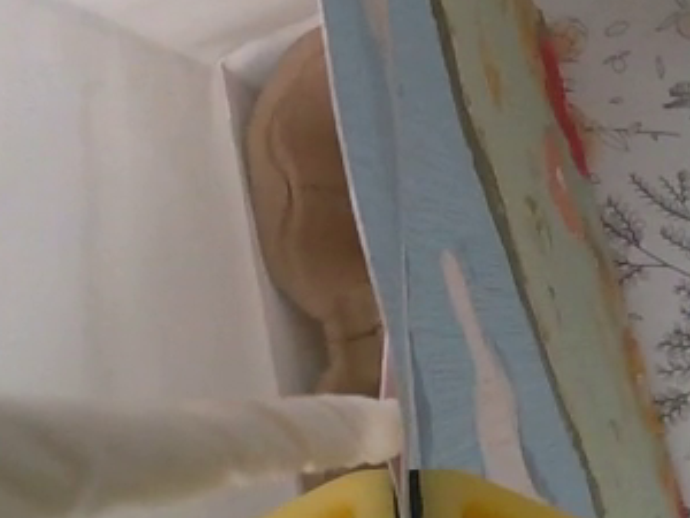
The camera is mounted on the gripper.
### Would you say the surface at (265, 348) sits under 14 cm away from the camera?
No

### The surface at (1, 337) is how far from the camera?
21.6 cm

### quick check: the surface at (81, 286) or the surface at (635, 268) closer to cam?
The surface at (81, 286)

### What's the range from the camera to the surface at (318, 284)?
31.1 cm

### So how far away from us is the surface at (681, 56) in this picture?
31.2 cm

